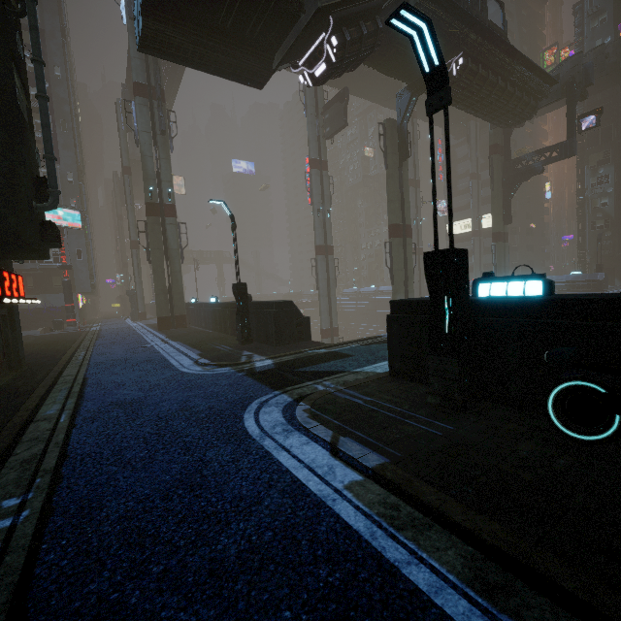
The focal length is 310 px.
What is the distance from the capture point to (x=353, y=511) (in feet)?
11.0

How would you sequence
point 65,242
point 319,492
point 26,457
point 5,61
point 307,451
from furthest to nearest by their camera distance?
point 65,242 → point 5,61 → point 26,457 → point 307,451 → point 319,492

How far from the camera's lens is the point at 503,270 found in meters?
33.2

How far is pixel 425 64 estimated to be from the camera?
5.61 meters

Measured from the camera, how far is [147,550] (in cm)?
304

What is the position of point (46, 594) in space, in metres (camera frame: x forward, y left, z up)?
(2.65, 2.25, -2.42)

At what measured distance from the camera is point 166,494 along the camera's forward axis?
12.8 ft

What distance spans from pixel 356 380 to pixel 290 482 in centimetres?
426

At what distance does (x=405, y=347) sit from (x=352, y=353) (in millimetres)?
3826

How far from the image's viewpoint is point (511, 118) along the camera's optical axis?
87.2 feet

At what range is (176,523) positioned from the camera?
338cm

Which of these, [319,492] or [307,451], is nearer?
[319,492]

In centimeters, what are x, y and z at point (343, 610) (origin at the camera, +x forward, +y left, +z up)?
(234, -25, -226)

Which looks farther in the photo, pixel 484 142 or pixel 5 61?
pixel 484 142

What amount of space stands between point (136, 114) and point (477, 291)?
93.6 ft

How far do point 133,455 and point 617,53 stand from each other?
57480mm

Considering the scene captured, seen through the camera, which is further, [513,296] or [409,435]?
[513,296]

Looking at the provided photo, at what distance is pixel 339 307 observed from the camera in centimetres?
7650

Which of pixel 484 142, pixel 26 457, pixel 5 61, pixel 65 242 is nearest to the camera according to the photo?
pixel 26 457

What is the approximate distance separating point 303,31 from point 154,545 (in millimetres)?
17960

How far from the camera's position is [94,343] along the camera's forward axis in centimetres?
1938

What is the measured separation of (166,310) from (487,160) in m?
59.4

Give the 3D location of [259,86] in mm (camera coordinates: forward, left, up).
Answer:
(16734, 2745, 12054)
